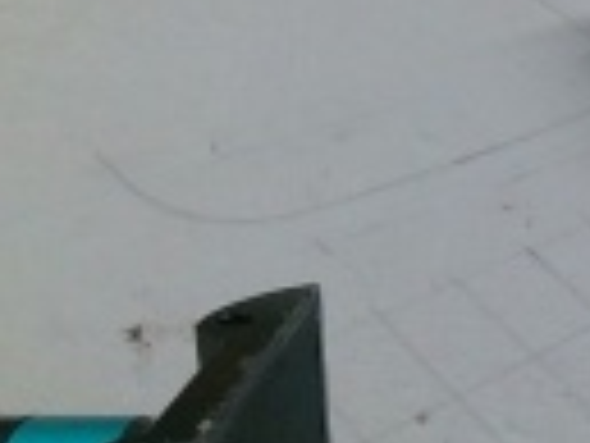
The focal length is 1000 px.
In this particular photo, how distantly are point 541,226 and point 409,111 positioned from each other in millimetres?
49

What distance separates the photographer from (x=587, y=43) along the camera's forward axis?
283mm

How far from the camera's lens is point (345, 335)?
187mm

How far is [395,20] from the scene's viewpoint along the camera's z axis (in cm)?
28.3

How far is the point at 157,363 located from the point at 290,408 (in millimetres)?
91

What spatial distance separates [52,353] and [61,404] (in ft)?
0.039

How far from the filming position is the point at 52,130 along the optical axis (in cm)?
23.2

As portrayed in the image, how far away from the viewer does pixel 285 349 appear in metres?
0.092

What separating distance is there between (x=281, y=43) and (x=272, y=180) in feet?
0.193

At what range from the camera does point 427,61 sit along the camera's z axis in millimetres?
267

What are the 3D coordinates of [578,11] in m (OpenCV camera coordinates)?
(0.087, -0.065, 0.299)

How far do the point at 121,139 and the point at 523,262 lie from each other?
91 mm

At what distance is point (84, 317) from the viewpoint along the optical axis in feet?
0.619

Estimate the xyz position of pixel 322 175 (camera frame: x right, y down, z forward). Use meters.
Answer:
(0.007, -0.010, 0.225)

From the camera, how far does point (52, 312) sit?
0.189m

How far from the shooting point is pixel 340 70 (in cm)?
26.1

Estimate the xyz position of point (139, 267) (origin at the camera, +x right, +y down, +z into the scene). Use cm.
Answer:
(-2.8, 0.9, 19.9)
